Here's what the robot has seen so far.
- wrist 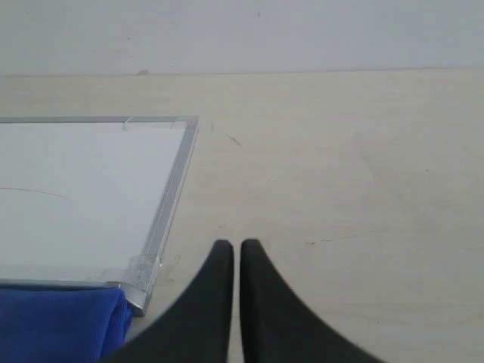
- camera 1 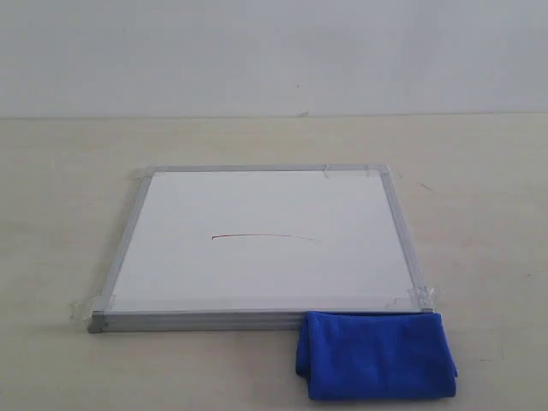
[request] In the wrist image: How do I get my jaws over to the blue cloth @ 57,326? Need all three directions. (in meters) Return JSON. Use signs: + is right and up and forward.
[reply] {"right_m": -0.117, "up_m": -0.110, "forward_m": 0.092}
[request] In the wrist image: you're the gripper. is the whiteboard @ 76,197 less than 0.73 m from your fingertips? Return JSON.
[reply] {"estimate": true}
